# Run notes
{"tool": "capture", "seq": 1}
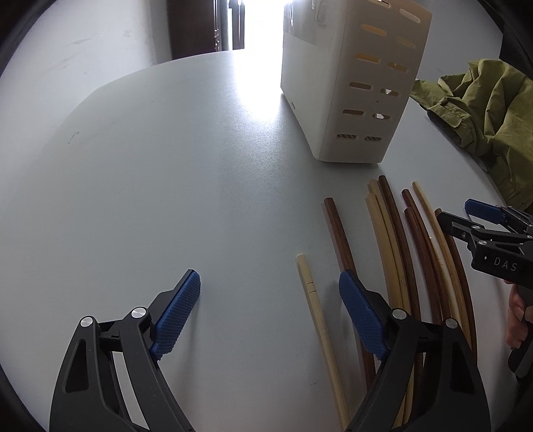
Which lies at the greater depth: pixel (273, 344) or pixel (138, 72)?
Pixel (138, 72)
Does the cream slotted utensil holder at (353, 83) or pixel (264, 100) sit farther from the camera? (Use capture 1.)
Pixel (264, 100)
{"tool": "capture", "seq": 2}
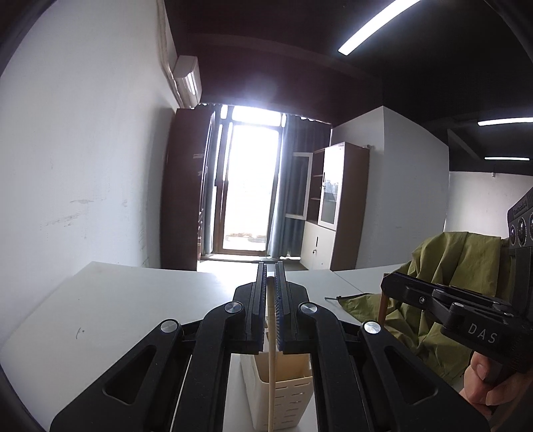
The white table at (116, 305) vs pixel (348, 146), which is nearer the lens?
The white table at (116, 305)
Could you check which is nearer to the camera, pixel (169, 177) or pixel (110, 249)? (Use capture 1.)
Pixel (110, 249)
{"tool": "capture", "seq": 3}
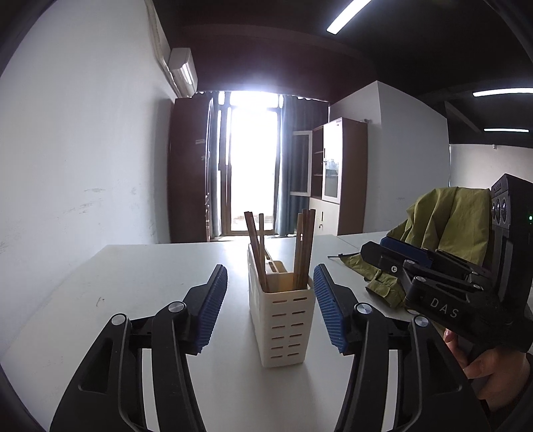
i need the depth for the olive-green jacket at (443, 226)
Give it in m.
About 0.453 metres
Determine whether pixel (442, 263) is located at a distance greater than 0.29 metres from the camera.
No
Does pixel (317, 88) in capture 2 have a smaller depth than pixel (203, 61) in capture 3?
No
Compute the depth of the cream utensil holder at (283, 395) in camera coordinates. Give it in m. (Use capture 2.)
About 0.174 metres
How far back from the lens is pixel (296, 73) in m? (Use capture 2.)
About 2.305 metres
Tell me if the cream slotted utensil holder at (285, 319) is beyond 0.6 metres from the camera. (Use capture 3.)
No
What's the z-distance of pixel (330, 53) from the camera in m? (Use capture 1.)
About 0.101 metres
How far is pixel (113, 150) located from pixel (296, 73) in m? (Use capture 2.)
About 2.519 metres
